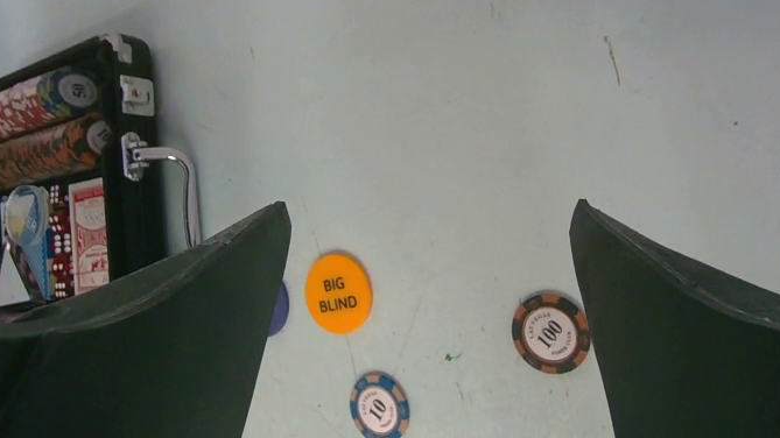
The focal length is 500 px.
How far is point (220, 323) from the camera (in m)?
0.101
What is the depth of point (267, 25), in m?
0.345
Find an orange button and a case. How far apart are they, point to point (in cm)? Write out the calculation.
Orange button: pixel (337, 283), depth ≈ 30.9 cm
Case: pixel (114, 54), depth ≈ 36.4 cm
Offset in the image plane ≈ 23.2 cm
Depth offset = 36.4 − 30.9 = 5.5 cm
Straight-line distance = √(offset in the image plane² + depth offset²) = √(23.2² + 5.5²) = 23.8 cm
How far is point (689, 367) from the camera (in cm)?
8.0
